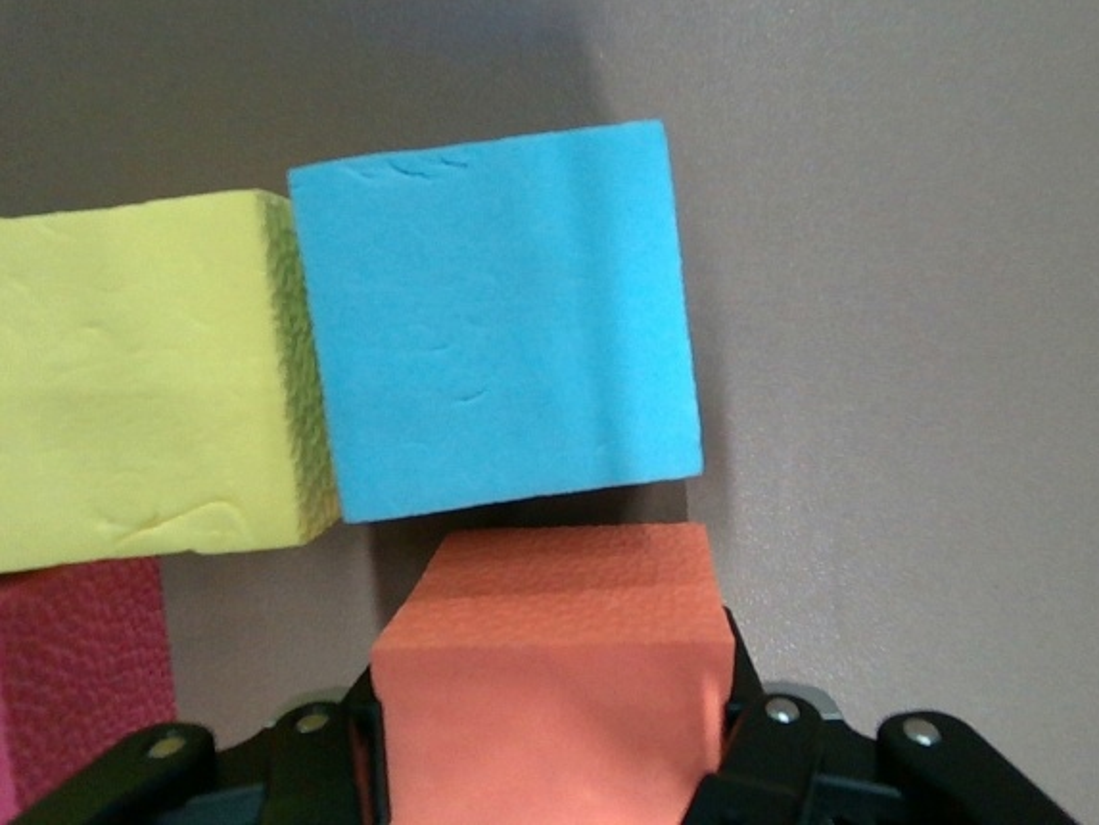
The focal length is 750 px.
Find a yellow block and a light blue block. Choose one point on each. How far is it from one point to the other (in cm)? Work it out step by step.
Yellow block: at (163, 411), depth ~ 12.0 cm
Light blue block: at (495, 282), depth ~ 12.0 cm
Offset across the image ~ 5.8 cm
Depth offset = 12.0 - 12.0 = 0.0 cm
Distance = sqrt(offset across the image**2 + depth offset**2) = sqrt(5.8**2 + 0.0**2) = 5.8 cm
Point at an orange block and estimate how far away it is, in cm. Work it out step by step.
Position in the image: (551, 670)
Opposite edges: (373, 674), (731, 674)
Span in the image = 731 - 373 = 358 px
Real span ~ 5.6 cm
Depth = focal length * real span / span in the image = 750 * 5.6 / 358 = 11.7 cm
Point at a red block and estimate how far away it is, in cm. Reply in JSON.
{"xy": [83, 628], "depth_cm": 14.7}
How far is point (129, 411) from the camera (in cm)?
12.0
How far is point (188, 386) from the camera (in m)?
0.120
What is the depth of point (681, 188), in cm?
17.9
